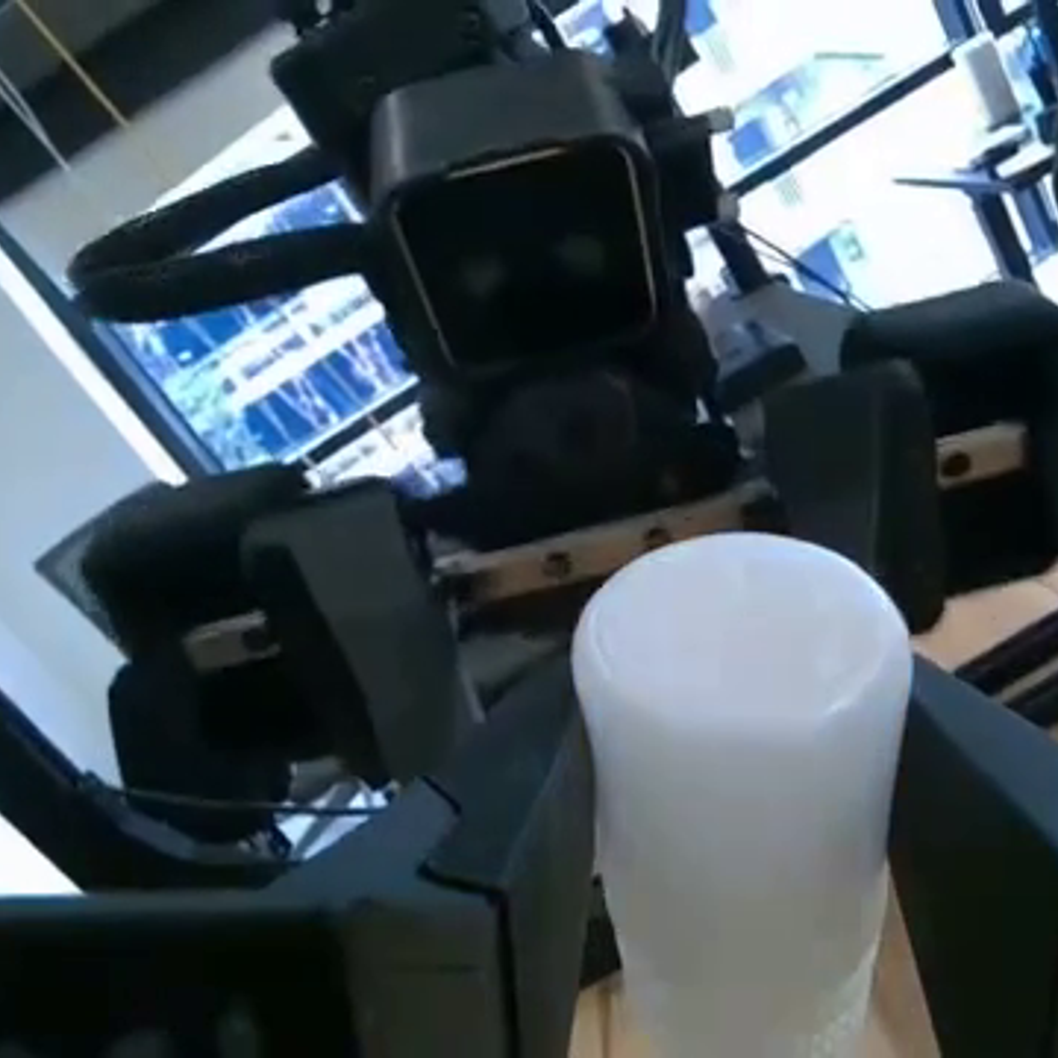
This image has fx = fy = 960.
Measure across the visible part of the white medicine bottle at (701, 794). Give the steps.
Actual size ≈ 2.8 cm
Endpoints: (595, 794), (891, 794)
Size in pixels = 891 − 595 = 296 px
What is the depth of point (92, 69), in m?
3.026
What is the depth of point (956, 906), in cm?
7.8
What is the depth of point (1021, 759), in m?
0.077
